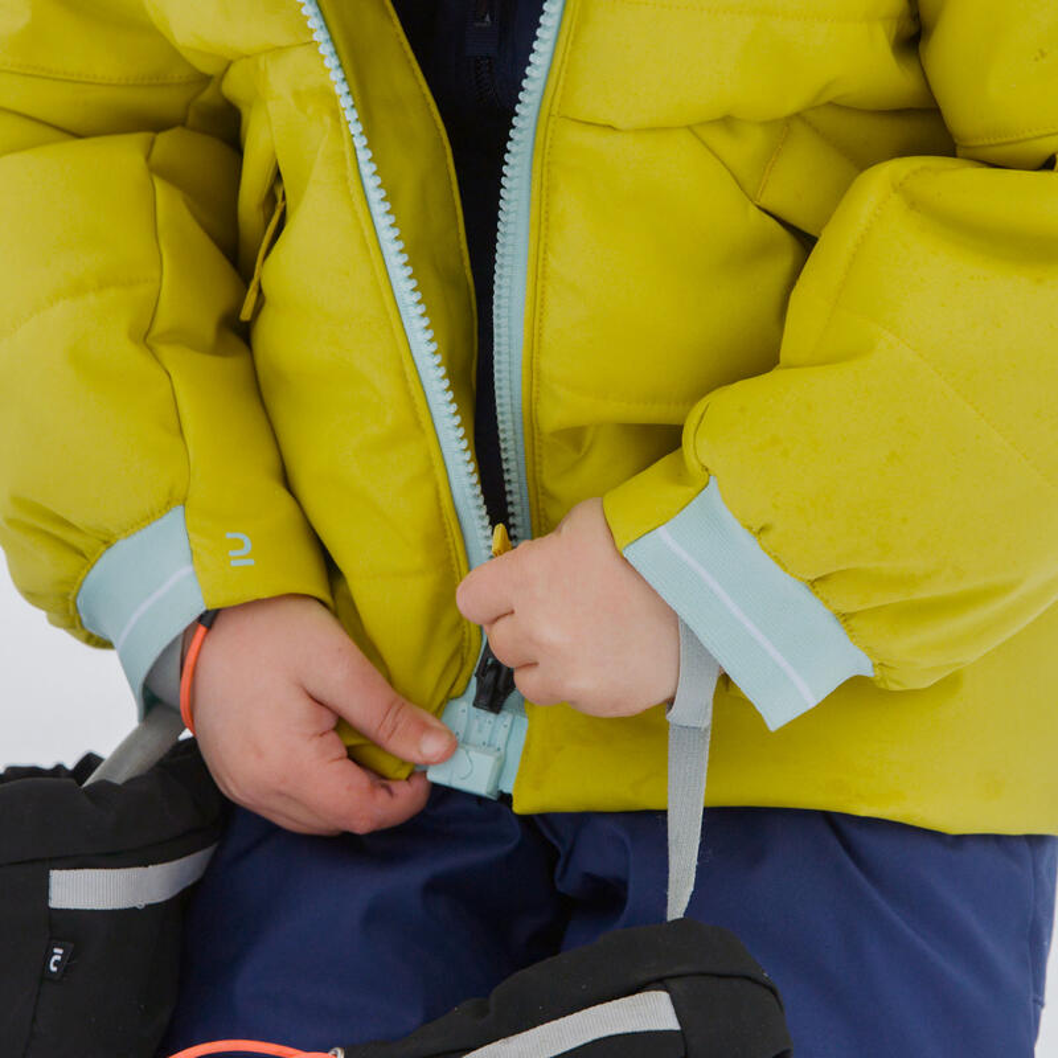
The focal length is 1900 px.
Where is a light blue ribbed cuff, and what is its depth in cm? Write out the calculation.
Position in the image: (746, 610)
Endpoints: (664, 525), (828, 692)
Span in the image = sqrt((828 - 664)^2 + (692 - 525)^2) = 234 px
Real span ≈ 6.9 cm
Depth = focal length * real span / span in the image = 1900 * 6.9 / 234 = 56.0 cm
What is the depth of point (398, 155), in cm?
63.4
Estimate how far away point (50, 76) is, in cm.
64.6
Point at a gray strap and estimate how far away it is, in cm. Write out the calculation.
Position in the image: (689, 765)
Endpoints: (679, 915), (681, 619)
Span in the image = sqrt((681 - 679)^2 + (915 - 619)^2) = 296 px
Real span ≈ 9.0 cm
Depth = focal length * real span / span in the image = 1900 * 9.0 / 296 = 57.8 cm
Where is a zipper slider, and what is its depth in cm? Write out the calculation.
Position in the image: (489, 663)
Endpoints: (491, 712), (501, 523)
Span in the image = sqrt((501 - 491)^2 + (712 - 523)^2) = 189 px
Real span ≈ 6.4 cm
Depth = focal length * real span / span in the image = 1900 * 6.4 / 189 = 64.3 cm
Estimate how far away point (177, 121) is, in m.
0.692
